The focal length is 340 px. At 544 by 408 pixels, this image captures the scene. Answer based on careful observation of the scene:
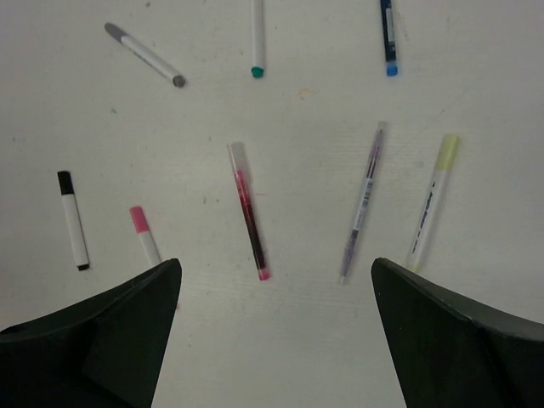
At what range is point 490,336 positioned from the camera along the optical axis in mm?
66

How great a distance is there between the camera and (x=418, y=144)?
29.9 cm

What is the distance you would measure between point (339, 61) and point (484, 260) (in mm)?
222

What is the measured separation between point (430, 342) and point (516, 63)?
11.46 inches

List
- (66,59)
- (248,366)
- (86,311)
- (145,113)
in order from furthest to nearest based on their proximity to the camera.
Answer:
(66,59) > (145,113) > (248,366) > (86,311)

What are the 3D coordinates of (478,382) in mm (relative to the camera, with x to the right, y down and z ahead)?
(42, 37, 70)

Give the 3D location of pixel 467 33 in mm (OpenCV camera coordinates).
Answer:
(164, -153, 287)

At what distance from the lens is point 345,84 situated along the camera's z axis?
1.037 ft

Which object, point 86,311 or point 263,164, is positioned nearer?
point 86,311

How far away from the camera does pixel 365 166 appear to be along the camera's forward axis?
1.024 feet

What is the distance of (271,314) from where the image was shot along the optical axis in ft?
1.107

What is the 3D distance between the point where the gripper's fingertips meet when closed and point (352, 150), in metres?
0.194

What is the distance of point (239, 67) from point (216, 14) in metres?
0.066

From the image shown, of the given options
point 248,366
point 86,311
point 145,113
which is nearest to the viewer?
point 86,311

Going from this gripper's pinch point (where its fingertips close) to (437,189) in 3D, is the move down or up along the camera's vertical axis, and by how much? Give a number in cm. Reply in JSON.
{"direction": "up", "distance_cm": 3.5}

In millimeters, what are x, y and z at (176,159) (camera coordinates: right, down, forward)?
(-112, -55, 366)

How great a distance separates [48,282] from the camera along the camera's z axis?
0.417 meters

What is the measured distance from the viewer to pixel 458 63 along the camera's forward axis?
0.950ft

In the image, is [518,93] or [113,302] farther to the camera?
[518,93]

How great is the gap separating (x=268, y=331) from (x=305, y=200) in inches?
5.43

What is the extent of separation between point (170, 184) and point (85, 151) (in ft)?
0.411

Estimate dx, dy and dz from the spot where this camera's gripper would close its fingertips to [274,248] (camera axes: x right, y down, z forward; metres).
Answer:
(-0.002, 0.021, 0.186)

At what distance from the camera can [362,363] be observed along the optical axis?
0.313 meters

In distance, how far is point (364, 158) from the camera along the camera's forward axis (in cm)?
31.2

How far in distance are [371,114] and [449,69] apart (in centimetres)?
7.5

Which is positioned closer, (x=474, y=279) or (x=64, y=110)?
(x=474, y=279)

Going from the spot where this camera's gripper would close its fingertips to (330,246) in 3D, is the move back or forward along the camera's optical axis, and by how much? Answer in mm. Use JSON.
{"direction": "forward", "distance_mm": 172}
